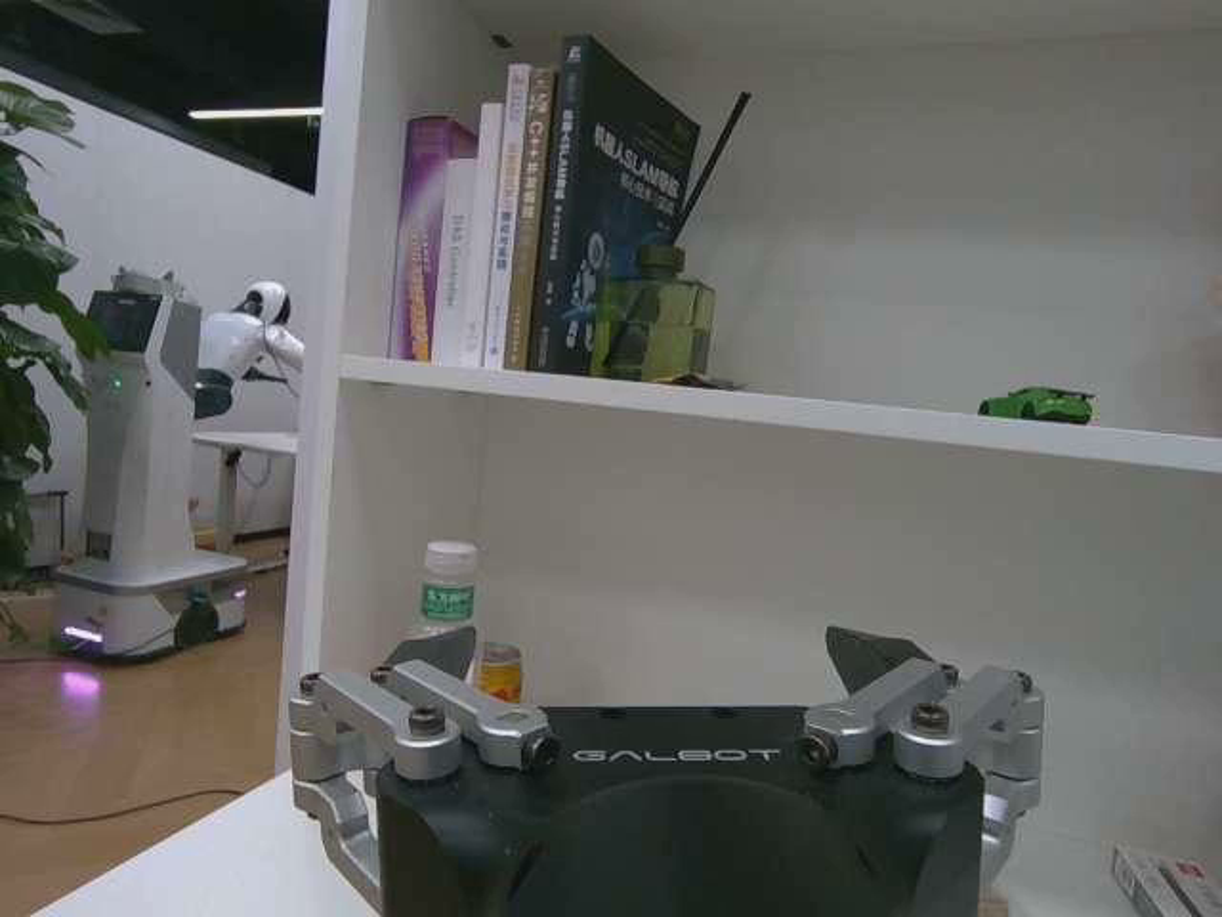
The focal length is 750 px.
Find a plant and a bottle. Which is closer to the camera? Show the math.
Plant: pixel (35, 256), depth ≈ 190.6 cm
Bottle: pixel (652, 316), depth ≈ 61.9 cm
Comparison: 61.9 < 190.6
Answer: bottle
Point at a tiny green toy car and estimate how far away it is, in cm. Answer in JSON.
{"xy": [1058, 405], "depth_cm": 46.6}
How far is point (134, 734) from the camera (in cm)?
214.2
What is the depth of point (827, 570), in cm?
70.3
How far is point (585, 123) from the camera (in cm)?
57.4
